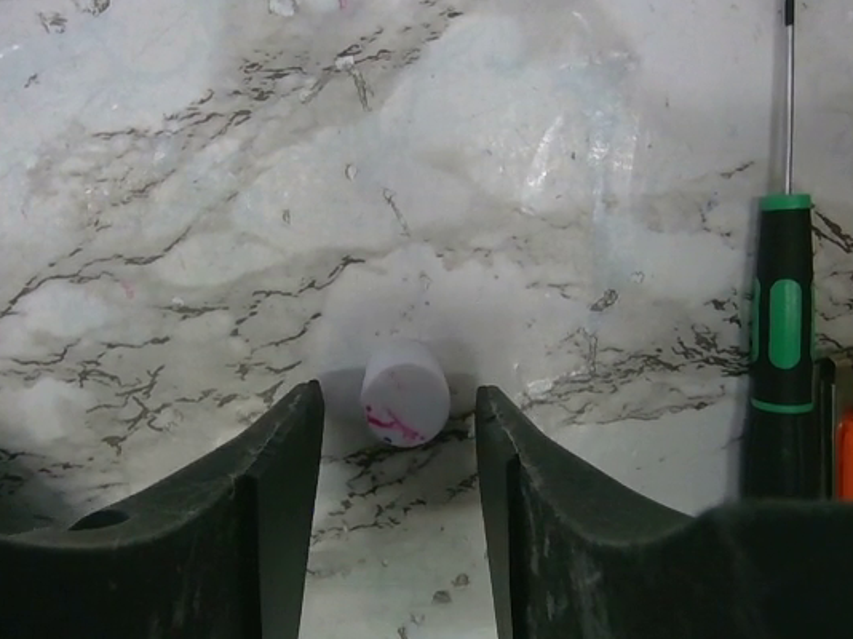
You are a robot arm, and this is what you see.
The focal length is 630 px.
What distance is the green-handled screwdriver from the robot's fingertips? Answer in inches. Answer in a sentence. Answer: I estimate 3.7 inches.
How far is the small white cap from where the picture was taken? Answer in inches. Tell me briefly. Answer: 5.4 inches.
